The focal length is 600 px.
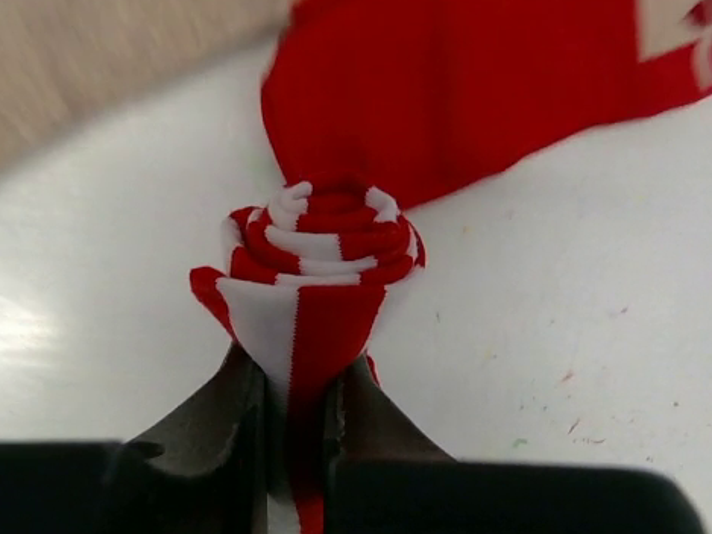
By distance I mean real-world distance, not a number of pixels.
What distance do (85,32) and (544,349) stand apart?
0.741 feet

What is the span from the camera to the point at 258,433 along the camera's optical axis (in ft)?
0.271

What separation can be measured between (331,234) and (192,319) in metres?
0.123

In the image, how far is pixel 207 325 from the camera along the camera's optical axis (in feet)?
0.736

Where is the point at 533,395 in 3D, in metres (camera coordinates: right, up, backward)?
(0.083, -0.060, -0.281)

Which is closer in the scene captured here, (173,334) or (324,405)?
(324,405)

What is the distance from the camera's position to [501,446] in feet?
0.922

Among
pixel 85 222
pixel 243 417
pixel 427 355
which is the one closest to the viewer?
pixel 243 417

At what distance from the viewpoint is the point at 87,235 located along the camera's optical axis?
204 millimetres

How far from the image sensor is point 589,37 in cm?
23.2

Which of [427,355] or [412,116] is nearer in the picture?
[412,116]

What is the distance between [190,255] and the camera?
217mm

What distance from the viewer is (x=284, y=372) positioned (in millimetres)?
108

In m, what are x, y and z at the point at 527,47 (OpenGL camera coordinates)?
(0.064, 0.083, -0.226)

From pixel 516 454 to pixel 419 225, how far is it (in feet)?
0.409

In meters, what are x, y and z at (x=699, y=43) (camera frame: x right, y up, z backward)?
(0.137, 0.089, -0.241)

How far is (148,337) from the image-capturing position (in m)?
0.218

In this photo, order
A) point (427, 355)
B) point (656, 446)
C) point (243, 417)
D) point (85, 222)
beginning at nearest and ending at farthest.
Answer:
1. point (243, 417)
2. point (85, 222)
3. point (427, 355)
4. point (656, 446)

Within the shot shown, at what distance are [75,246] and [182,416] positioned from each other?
14.0 cm

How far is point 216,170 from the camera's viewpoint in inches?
8.42

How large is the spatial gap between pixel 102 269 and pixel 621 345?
0.238m

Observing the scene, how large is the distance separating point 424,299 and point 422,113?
78 mm
